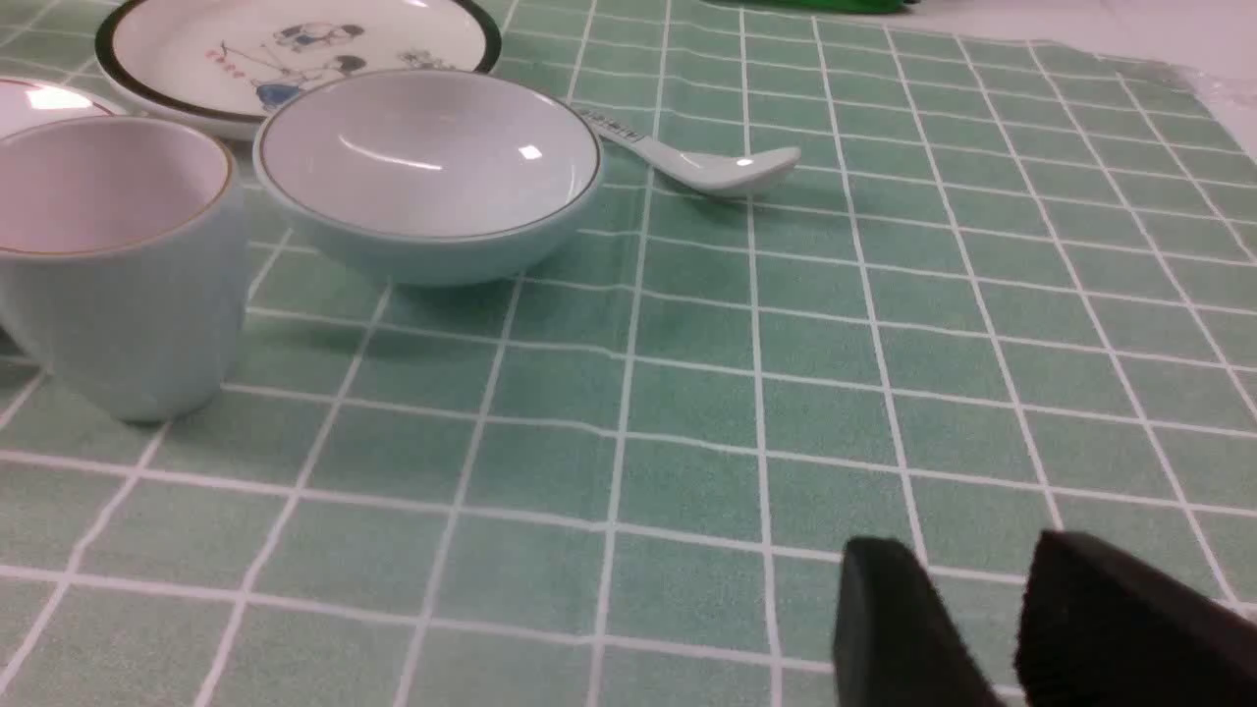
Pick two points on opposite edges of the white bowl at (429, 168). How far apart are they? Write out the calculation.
True size ≈ 12.2 cm
Edge pixels: (257, 177), (599, 177)
Apparent size = 599 − 257 = 342 px
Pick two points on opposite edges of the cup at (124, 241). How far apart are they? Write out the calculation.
True size ≈ 9.4 cm
Edge pixels: (124, 117), (124, 419)
Apparent size = 419 − 117 = 302 px
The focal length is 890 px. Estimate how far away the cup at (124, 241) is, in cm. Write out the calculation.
Depth = focal length × true size ÷ apparent size = 890 × 9.4 ÷ 302 = 27.7 cm
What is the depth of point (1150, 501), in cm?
31.3
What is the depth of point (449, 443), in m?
0.296
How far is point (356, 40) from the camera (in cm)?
48.8
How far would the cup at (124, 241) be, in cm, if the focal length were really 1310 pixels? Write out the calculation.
Depth = focal length × true size ÷ apparent size = 1310 × 9.4 ÷ 302 = 40.8 cm
